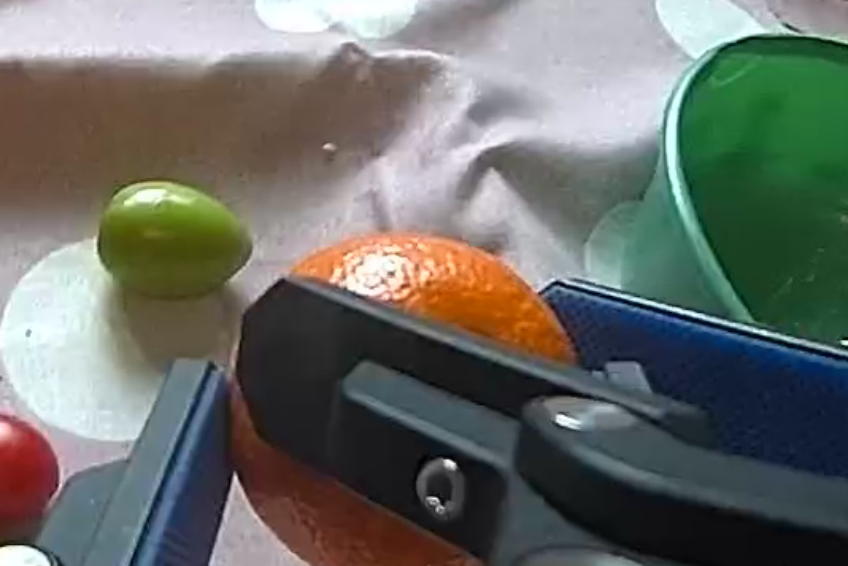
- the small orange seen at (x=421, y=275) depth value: 11.7 centimeters
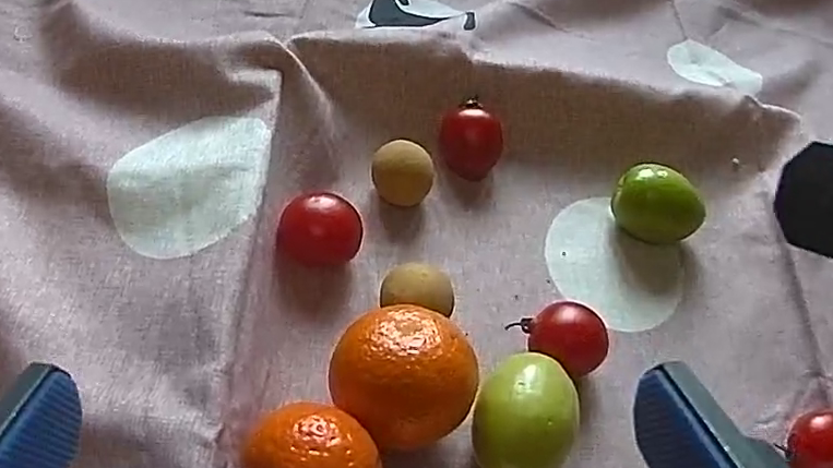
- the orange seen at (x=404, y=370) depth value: 18.7 centimeters
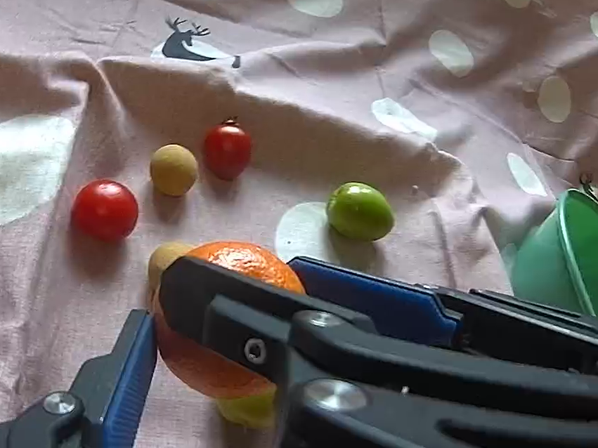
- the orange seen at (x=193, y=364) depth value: 10.3 centimeters
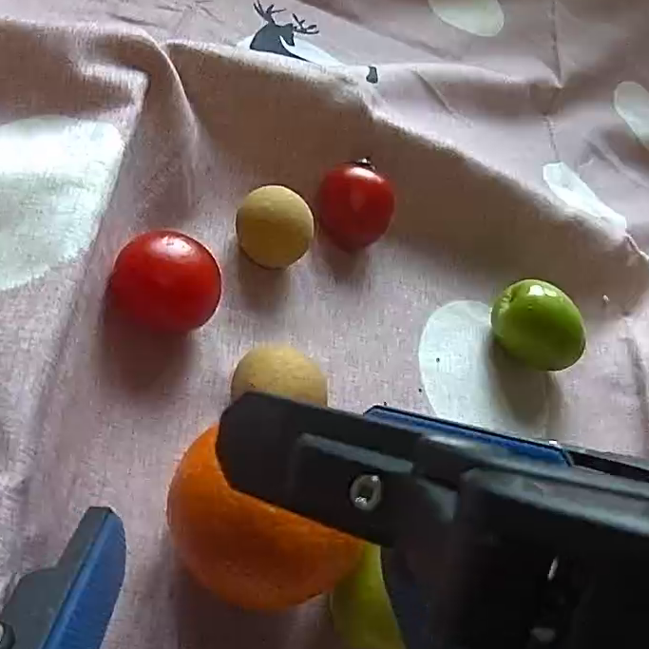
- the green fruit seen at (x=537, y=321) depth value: 20.2 centimeters
